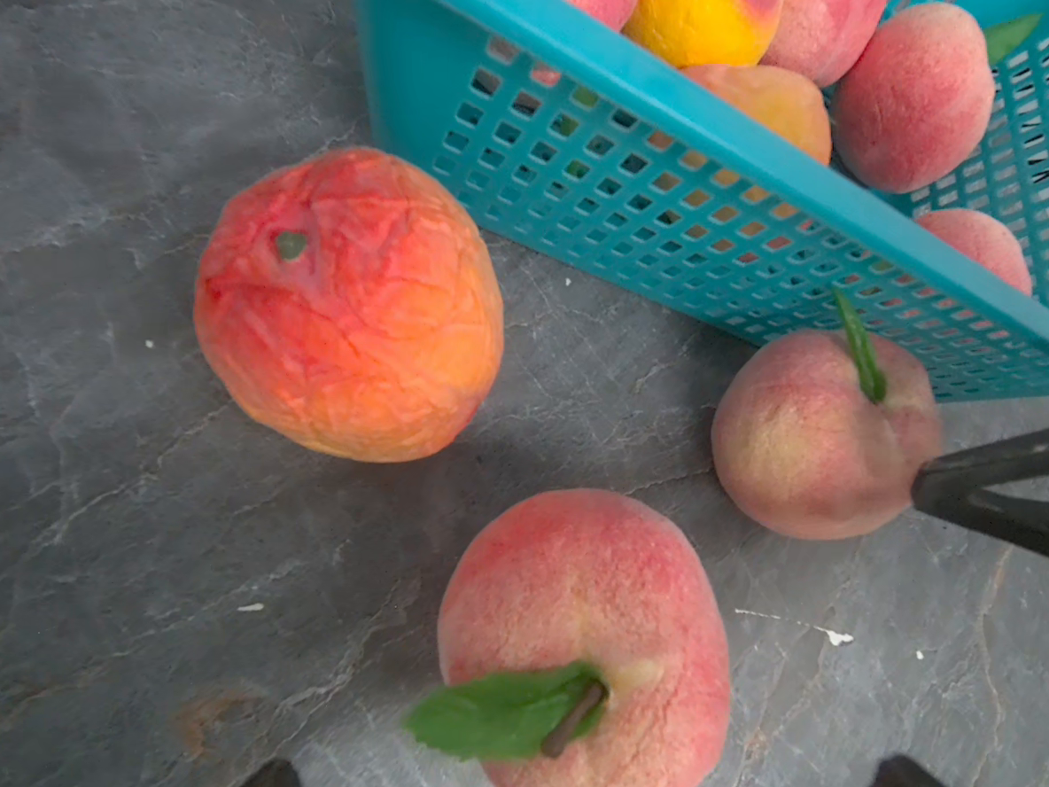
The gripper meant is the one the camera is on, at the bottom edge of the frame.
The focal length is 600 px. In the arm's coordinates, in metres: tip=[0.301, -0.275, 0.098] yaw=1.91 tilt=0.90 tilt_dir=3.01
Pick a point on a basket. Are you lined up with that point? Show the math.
Basket: pixel (586, 151)
Going straight down, the gripper lands at: (497, 750)
Gap right in the image ≈ 0.012 m
Gap up in the image ≈ 0.137 m
Image right, in the arm's axes = (cos(yaw), sin(yaw)) = (cos(1.91), sin(1.91)) = (-0.333, 0.943)
Image up, in the arm's axes = (-sin(yaw), cos(yaw)) = (-0.943, -0.333)
Move = gap right × image right + gap up × image up = 0.012 × (-0.333, 0.943) + 0.137 × (-0.943, -0.333) = (-0.133, -0.034) m
New position = tip + move = (0.301, -0.275) + (-0.133, -0.034) = (0.168, -0.309) m
Length of the move = √((-0.133)² + (-0.034)²) = 0.137 m
Lined up (within 0.02 m)? 0.137 ≥ 0.02, so no
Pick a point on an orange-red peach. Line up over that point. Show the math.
Orange-red peach: pixel (581, 580)
Going straight down, the gripper lands at: (497, 750)
Gap right in the image ≈ 0.014 m
Gap up in the image ≈ 0.032 m
Image right, in the arm's axes = (cos(yaw), sin(yaw)) = (cos(1.91), sin(1.91)) = (-0.333, 0.943)
Image up, in the arm's axes = (-sin(yaw), cos(yaw)) = (-0.943, -0.333)
Move = gap right × image right + gap up × image up = 0.014 × (-0.333, 0.943) + 0.032 × (-0.943, -0.333) = (-0.035, 0.003) m
New position = tip + move = (0.301, -0.275) + (-0.035, 0.003) = (0.266, -0.272) m
Length of the move = √((-0.035)² + 0.003²) = 0.035 m
Already lined up (within 0.02 m)? 0.035 ≥ 0.02, so no
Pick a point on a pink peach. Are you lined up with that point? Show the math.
Pink peach: pixel (912, 106)
Going straight down, the gripper lands at: (497, 750)
Gap right in the image ≈ 0.200 m
Gap up in the image ≈ 0.254 m
Image right, in the arm's axes = (cos(yaw), sin(yaw)) = (cos(1.91), sin(1.91)) = (-0.333, 0.943)
Image up, in the arm's axes = (-sin(yaw), cos(yaw)) = (-0.943, -0.333)
Move = gap right × image right + gap up × image up = 0.200 × (-0.333, 0.943) + 0.254 × (-0.943, -0.333) = (-0.306, 0.104) m
New position = tip + move = (0.301, -0.275) + (-0.306, 0.104) = (-0.005, -0.171) m
Length of the move = √((-0.306)² + 0.104²) = 0.323 m
Lined up (within 0.02 m)? 0.323 ≥ 0.02, so no
